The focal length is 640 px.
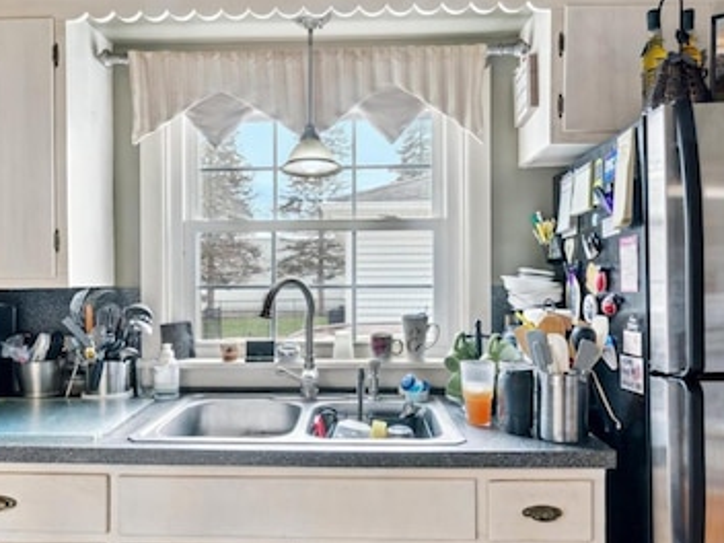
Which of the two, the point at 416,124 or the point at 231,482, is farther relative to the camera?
the point at 416,124

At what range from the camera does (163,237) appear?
235 cm

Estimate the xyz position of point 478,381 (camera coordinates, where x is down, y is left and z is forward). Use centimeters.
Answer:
(31, -33, 184)

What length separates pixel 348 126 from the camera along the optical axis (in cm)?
242

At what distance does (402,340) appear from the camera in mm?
2354

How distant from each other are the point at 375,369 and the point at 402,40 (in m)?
1.17

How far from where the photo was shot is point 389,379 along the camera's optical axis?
2.27 m

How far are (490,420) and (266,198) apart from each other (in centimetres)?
117

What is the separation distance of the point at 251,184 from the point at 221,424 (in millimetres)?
895

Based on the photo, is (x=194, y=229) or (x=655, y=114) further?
(x=194, y=229)

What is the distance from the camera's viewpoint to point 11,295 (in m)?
2.25

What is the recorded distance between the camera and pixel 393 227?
2415mm

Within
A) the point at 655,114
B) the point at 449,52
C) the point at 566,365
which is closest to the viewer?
the point at 655,114

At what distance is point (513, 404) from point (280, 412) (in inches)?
32.3

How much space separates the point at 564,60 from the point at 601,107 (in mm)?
171

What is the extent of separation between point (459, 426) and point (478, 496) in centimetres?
27

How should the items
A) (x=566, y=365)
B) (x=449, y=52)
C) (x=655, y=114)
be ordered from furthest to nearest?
1. (x=449, y=52)
2. (x=566, y=365)
3. (x=655, y=114)

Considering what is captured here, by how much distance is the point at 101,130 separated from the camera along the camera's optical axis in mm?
2231

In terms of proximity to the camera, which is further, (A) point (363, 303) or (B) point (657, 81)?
(A) point (363, 303)

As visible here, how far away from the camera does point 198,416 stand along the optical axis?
212 cm

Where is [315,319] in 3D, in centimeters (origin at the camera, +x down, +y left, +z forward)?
(18, 18, 239)

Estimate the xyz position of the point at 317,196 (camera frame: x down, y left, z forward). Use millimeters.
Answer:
(-284, 171, 2426)

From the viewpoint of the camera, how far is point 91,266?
83.9 inches
